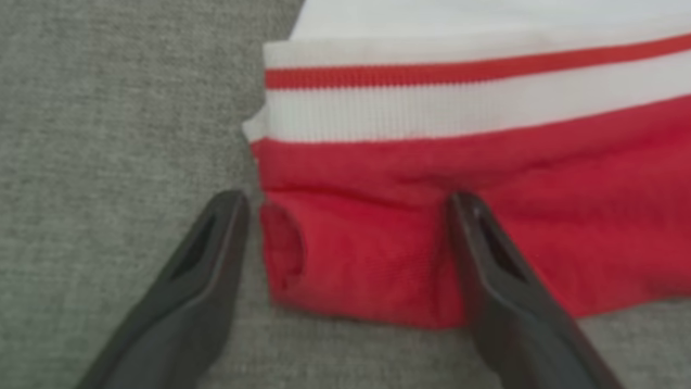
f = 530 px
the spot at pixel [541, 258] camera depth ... 4 in.
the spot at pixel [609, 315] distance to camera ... 4 in.
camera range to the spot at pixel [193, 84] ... 4 in.
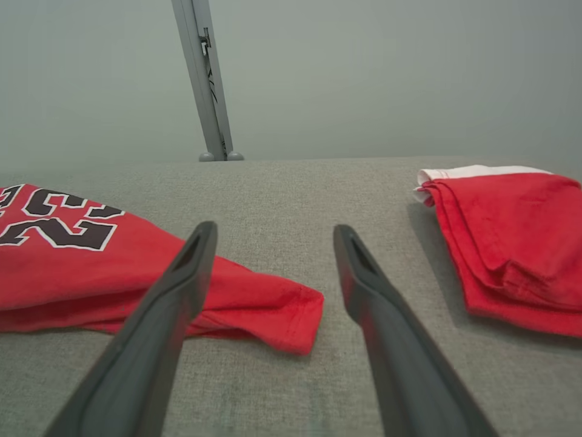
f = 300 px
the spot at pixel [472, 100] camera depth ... 23 in.
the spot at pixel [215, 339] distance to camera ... 8 in.
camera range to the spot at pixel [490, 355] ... 7 in.
